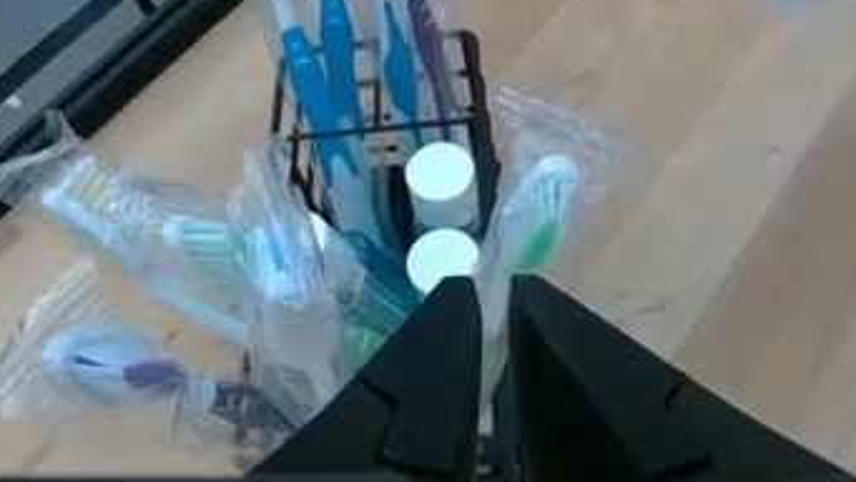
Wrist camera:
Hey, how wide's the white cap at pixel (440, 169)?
0.021 meters.
